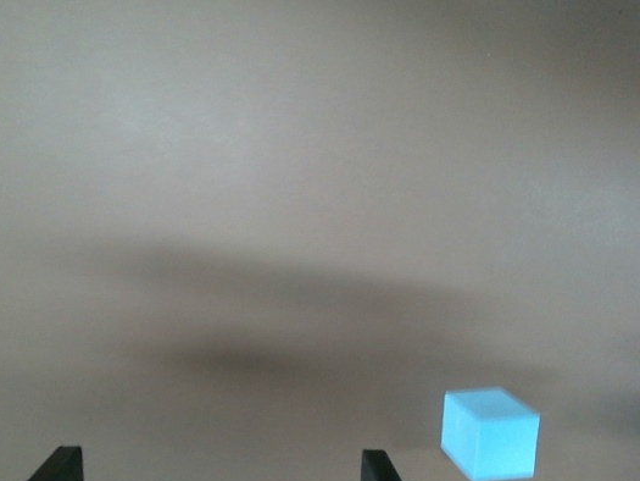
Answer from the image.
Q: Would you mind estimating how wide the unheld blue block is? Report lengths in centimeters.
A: Around 8.5 cm across.
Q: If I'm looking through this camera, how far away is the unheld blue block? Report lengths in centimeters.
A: Estimated at 39.1 cm.
